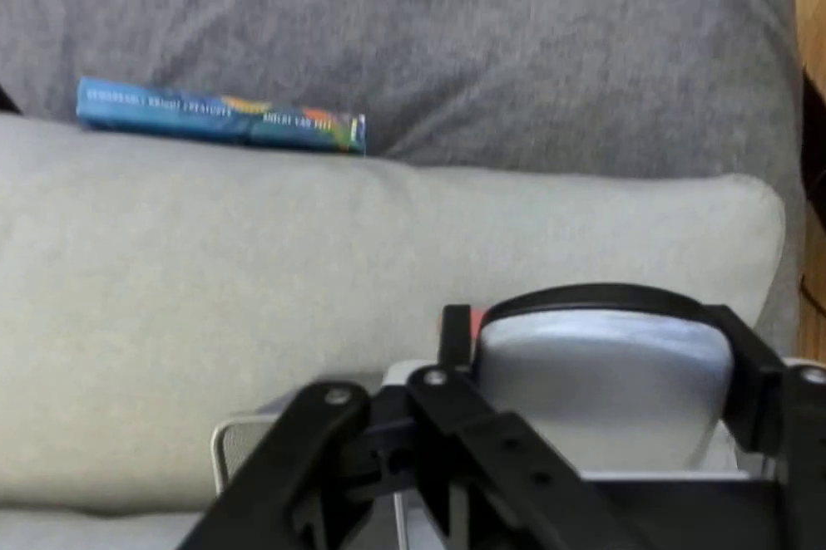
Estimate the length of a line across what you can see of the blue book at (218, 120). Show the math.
Actual size ≈ 25.8 cm
Edges: (77, 101), (365, 141)
Size in pixels = √((365 − 77)² + (141 − 101)²) = 291 px
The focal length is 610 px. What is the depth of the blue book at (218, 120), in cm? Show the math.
Distance from the camera = focal length × actual size ÷ size in pixels = 610 × 25.8 ÷ 291 = 54.1 cm
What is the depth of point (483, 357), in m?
0.15
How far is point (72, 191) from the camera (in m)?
0.47
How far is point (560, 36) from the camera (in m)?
0.68
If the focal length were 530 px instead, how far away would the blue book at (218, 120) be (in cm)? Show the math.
Distance from the camera = focal length × actual size ÷ size in pixels = 530 × 25.8 ÷ 291 = 47.0 cm
